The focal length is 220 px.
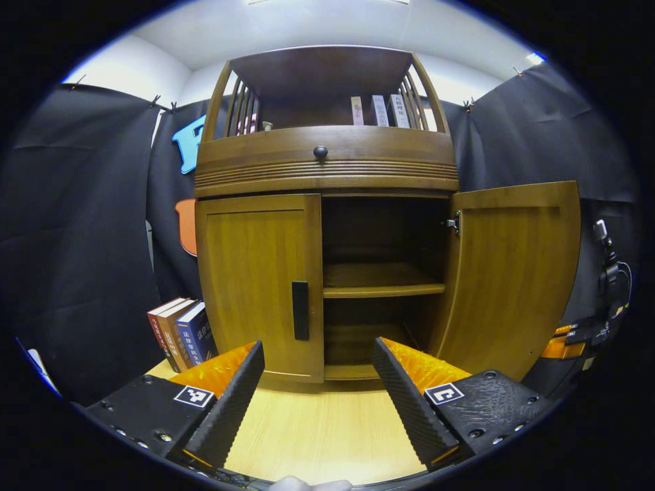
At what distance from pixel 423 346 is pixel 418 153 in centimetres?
52.4

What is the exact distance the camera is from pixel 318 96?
25.69 inches

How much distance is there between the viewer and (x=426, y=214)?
52.5 cm

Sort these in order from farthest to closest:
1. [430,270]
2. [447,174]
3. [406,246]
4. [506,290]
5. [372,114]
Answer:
[406,246] → [372,114] → [430,270] → [447,174] → [506,290]

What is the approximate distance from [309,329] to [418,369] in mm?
368

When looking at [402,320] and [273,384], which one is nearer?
[273,384]

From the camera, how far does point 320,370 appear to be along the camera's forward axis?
445 millimetres

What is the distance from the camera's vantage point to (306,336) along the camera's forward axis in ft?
1.393

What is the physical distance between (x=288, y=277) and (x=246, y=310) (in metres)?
0.135

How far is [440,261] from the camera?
1.429ft

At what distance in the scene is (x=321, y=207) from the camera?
15.48 inches

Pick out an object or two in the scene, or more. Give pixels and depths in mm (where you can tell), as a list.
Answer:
- light wooden table [312,437]
- inner shelves [383,288]: 423 mm
- dark handle [300,310]: 414 mm
- wooden shoe cabinet [325,167]: 379 mm

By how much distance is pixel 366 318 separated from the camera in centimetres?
77.2

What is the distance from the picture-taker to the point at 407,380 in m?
0.085

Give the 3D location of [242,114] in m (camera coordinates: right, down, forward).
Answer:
(-0.276, -0.494, 0.558)

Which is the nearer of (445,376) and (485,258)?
(445,376)

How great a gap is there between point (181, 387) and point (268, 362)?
18.76 inches

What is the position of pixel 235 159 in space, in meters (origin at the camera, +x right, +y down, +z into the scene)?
(-0.184, -0.199, 0.382)
